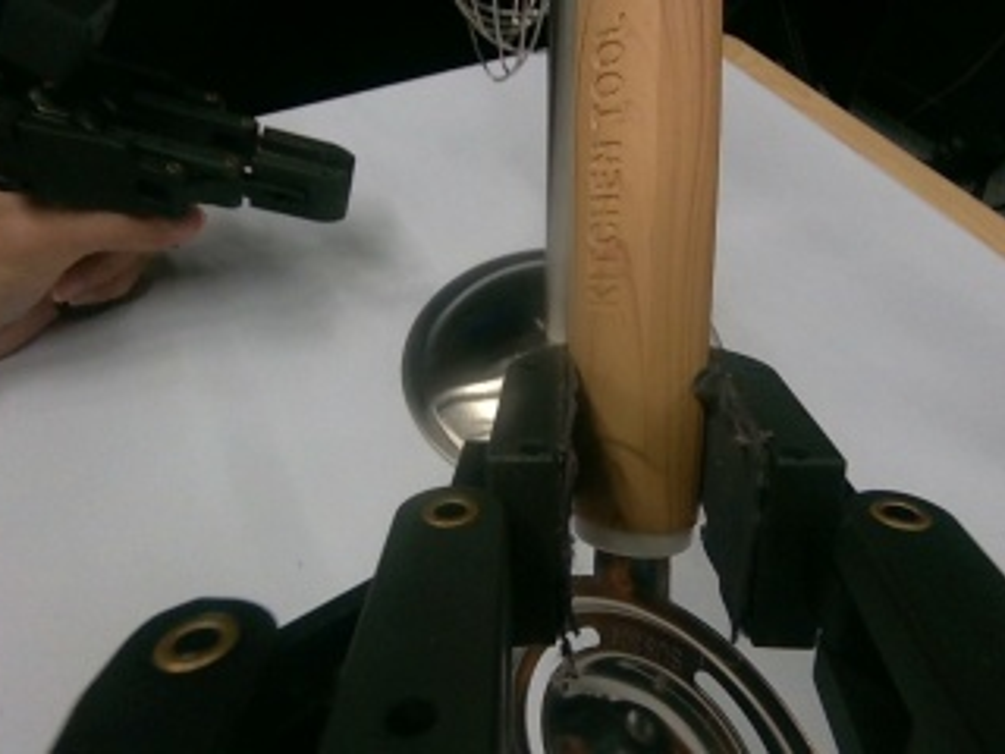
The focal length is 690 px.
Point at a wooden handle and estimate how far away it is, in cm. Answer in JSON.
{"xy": [648, 39], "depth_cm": 9.0}
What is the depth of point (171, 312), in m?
0.328
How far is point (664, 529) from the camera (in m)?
0.096
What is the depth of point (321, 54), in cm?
115.8
